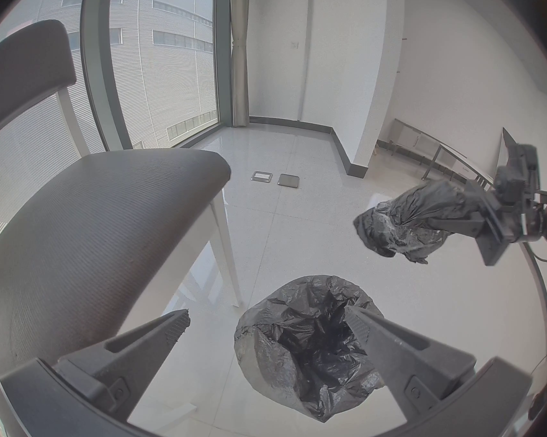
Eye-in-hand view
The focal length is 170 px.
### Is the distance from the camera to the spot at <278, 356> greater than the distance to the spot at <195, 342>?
nope

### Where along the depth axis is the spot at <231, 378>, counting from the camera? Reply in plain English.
The range from the camera to the spot at <231, 378> is 30.2cm.

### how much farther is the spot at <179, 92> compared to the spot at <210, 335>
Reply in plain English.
The difference in camera distance, the spot at <179, 92> minus the spot at <210, 335>, is 71.7cm.

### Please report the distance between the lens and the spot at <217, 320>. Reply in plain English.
Seen from the camera, the spot at <217, 320> lies at a depth of 41.3cm.

